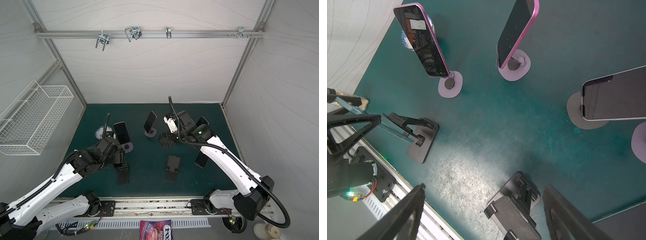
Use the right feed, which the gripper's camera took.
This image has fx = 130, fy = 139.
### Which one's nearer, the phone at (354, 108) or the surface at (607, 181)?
The phone at (354, 108) is in front.

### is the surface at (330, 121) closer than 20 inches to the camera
yes

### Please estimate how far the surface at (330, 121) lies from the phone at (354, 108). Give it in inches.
~1.3 inches

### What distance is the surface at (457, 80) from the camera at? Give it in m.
Maybe 0.411 metres.

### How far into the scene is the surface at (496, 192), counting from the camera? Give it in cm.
It's about 33.0 centimetres away.

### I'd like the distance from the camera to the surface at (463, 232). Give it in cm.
Roughly 33.4 centimetres.

